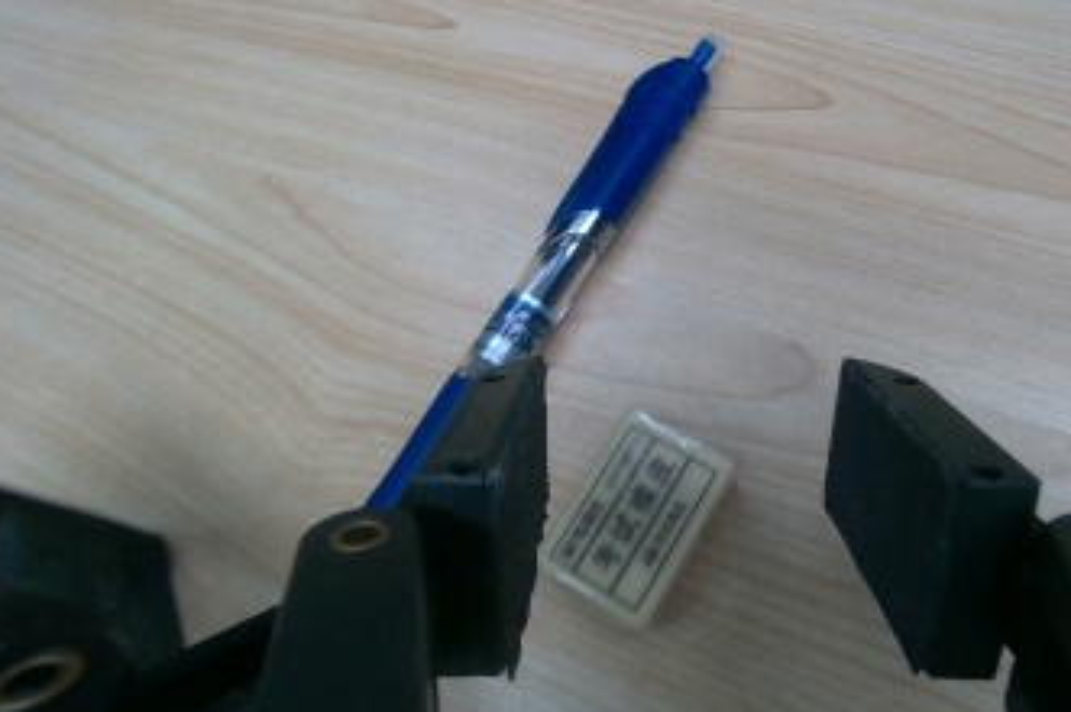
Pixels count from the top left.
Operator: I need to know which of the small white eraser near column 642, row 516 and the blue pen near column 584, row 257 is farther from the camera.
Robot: The blue pen is further.
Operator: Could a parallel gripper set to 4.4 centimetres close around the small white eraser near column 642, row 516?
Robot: yes
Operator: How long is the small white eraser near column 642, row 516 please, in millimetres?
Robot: 31 millimetres, roughly.
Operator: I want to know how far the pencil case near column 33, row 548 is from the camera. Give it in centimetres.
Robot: Roughly 9.2 centimetres from the viewpoint.
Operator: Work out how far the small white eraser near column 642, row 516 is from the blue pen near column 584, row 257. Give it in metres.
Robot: ~0.056 metres
